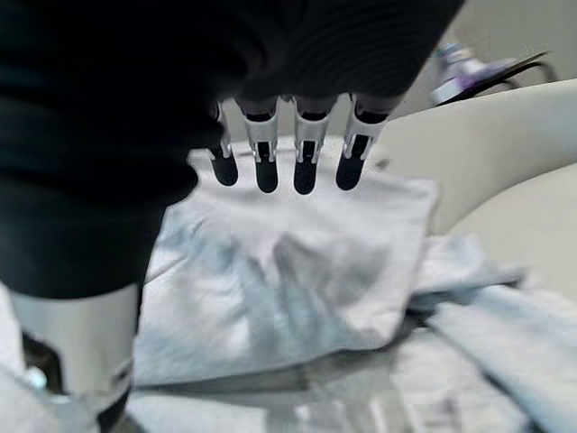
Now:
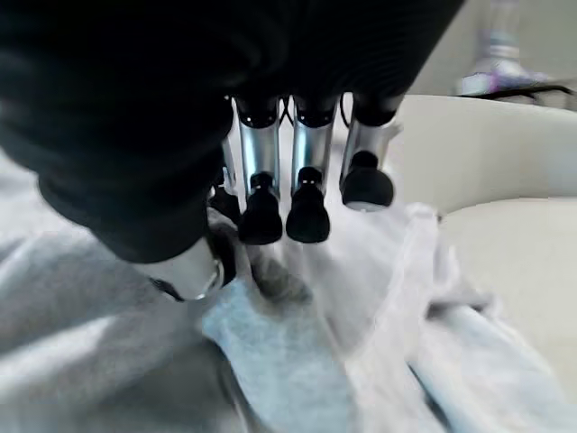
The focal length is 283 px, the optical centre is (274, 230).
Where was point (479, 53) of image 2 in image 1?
[441, 64]
